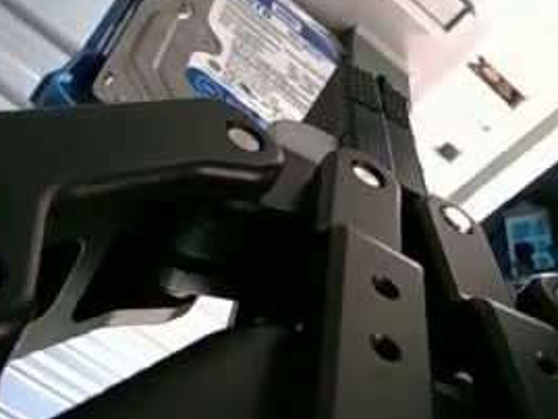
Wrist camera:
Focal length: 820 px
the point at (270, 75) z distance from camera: 28.0 cm
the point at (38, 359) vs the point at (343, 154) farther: the point at (38, 359)
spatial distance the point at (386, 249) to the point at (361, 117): 5.1 cm
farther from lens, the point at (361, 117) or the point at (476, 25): the point at (476, 25)
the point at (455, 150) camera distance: 39.0 cm
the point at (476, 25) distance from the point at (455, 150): 6.7 cm
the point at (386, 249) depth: 10.3 cm
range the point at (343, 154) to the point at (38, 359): 41.3 cm
